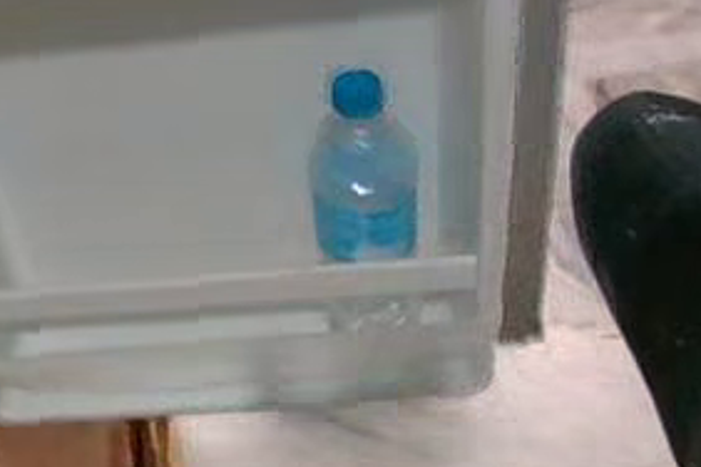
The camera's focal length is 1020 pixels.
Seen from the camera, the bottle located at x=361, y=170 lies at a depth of 557 millimeters.
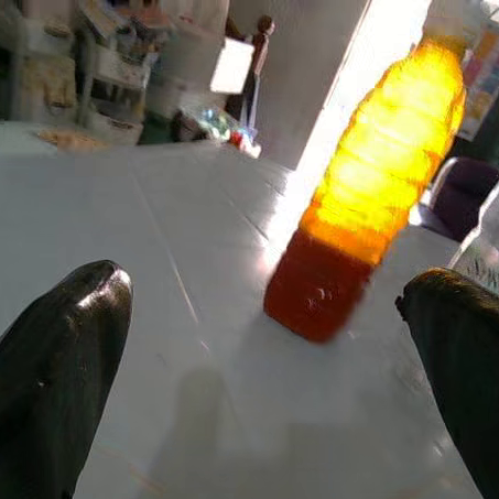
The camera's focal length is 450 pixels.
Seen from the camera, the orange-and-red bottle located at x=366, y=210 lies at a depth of 249 millimeters.
